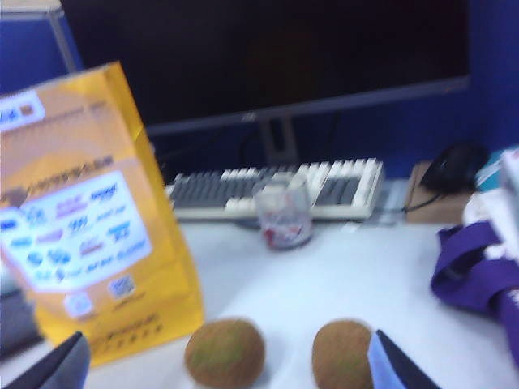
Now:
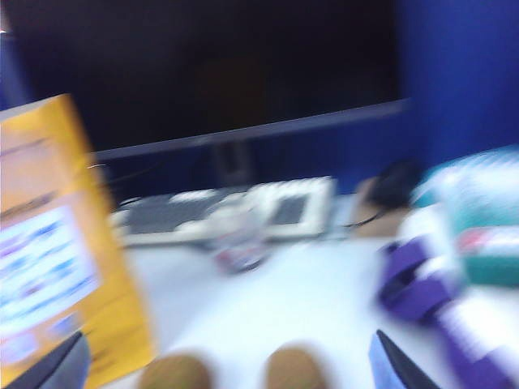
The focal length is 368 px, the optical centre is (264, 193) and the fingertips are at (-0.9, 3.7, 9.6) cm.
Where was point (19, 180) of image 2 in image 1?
[77, 142]
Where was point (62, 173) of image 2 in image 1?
[119, 138]
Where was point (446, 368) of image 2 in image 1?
[505, 359]
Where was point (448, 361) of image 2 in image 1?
[508, 353]
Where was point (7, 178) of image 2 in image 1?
[63, 141]
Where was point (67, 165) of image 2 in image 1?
[123, 131]
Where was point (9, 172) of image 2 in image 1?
[63, 135]
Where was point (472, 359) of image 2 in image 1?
out of view
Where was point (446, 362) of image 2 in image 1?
[506, 354]
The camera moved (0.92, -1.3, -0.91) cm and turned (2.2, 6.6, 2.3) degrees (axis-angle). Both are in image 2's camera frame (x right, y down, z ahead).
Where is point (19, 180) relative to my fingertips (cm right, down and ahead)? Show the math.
Same point in image 1: (77, 142)
Lens distortion: small
With the camera's turn undone = (77, 142) rotated by (-2.2, -6.6, -2.3) degrees = (19, 162)
Disparity in y = 162 - 180 = -18 px
Pixels from centre = 162 - 193 = -31 px
Depth = (focal length * move down - pixels from centre * move ahead) / disparity = (368 * (-1.3) - (-31) * (-0.91)) / (-18) = (-478.4 - 28.21) / (-18) = -506.61 / (-18) = 28.1 cm
Right of the camera ~ -18.5 cm
Down from the camera ~ -1.0 cm
From the fingertips = (right, down, depth) - fingertips = (-18.5, -1.0, 28.1) - (-0.9, 3.7, 9.6) = (-17.6, -4.7, 18.5) cm
Is that point where the fingertips would close? no
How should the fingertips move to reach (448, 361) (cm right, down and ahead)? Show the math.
Same point in image 1: (508, 353)
Lens distortion: small, but the parallax is too slight for a reliable depth
Estimated depth ~ 29.1 cm
Right of the camera ~ 14.4 cm
Down from the camera ~ 13.3 cm
From the fingertips = (right, down, depth) - fingertips = (14.4, 13.3, 29.1) - (-0.9, 3.7, 9.6) = (15.3, 9.6, 19.5) cm
Is that point where the fingertips would close? no
